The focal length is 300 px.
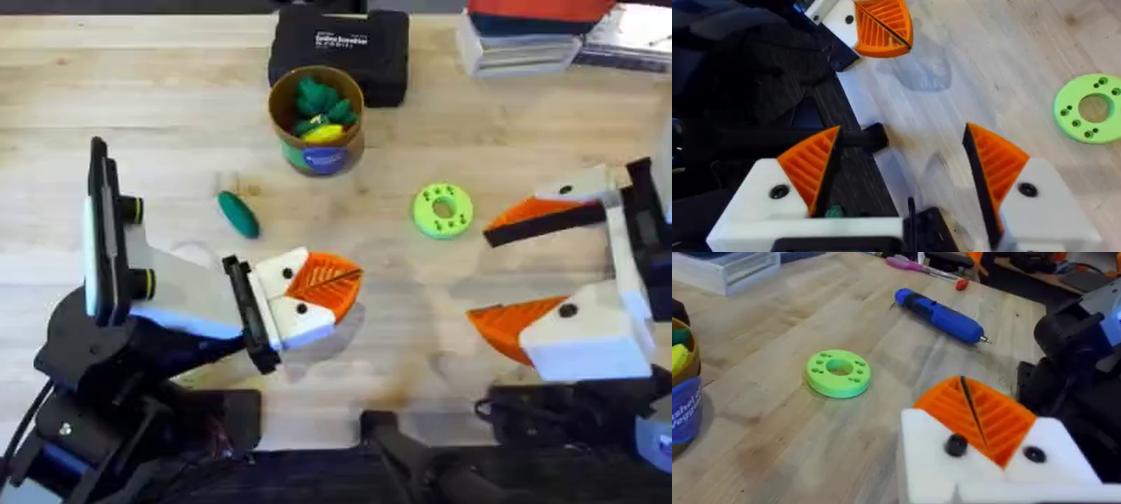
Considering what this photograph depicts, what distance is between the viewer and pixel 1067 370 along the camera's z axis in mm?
387

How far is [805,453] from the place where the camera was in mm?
320

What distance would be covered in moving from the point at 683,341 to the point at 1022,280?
1.783 metres

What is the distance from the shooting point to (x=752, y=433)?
32.5cm

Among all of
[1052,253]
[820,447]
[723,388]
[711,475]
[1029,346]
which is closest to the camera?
[711,475]

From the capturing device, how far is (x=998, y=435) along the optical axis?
11.9cm

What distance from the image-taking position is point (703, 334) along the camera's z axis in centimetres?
43.8

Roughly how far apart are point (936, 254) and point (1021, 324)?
82.6cm

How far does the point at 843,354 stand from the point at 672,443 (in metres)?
0.232

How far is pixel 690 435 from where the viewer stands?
289 mm

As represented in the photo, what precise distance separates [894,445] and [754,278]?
46.5cm

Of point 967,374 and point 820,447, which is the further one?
point 967,374

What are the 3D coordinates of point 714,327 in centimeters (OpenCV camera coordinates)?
(-27.8, -7.8, 45.6)

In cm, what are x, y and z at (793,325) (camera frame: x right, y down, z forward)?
(-17.5, -8.9, 50.9)

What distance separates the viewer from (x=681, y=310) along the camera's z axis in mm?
383

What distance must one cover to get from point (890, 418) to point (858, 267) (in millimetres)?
535

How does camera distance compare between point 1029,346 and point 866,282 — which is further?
point 866,282

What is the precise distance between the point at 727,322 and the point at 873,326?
243mm

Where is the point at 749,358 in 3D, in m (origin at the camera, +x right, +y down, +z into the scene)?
(-0.207, -0.028, 0.419)

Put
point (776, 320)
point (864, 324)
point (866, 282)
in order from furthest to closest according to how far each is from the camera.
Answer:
point (866, 282), point (864, 324), point (776, 320)

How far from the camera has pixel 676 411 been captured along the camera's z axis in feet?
0.829

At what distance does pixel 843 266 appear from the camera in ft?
2.532
